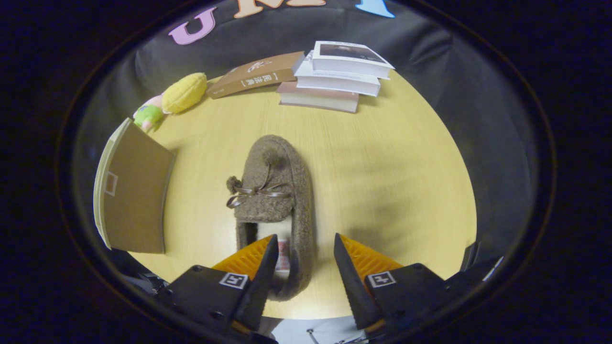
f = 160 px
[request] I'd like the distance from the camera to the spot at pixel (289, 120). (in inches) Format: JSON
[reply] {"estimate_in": 11.6}
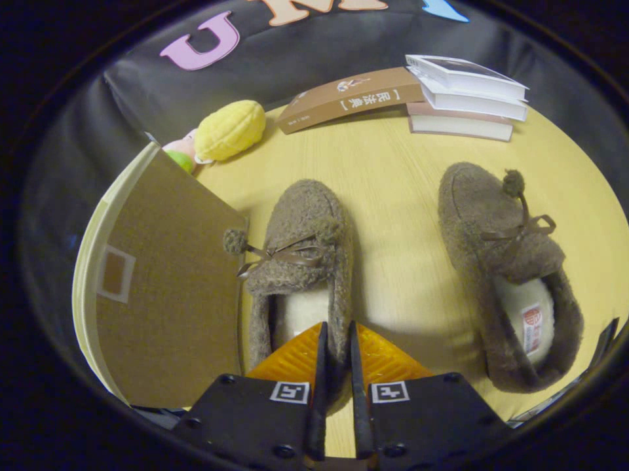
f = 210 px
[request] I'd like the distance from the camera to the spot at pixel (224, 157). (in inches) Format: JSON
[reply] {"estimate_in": 16.1}
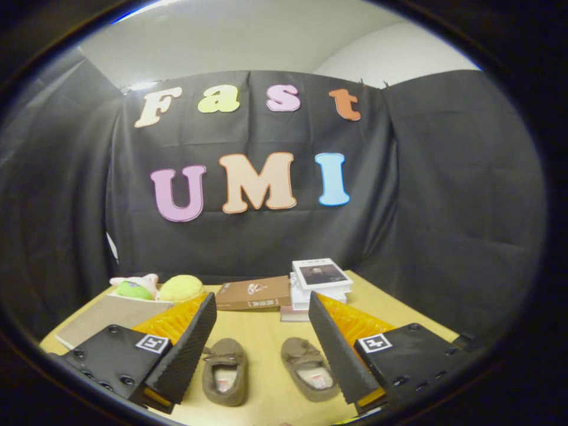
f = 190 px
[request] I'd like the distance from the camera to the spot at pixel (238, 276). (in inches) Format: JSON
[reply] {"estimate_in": 39.1}
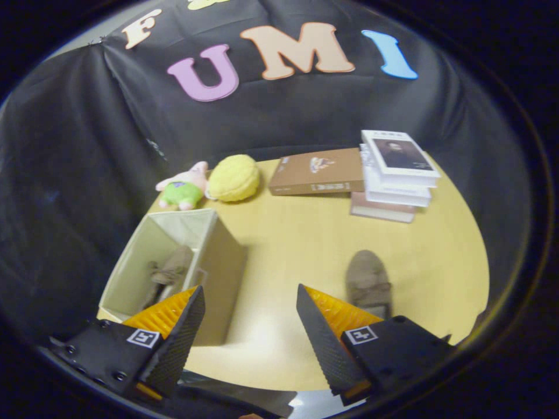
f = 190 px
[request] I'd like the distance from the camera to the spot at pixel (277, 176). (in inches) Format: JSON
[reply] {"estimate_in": 22.7}
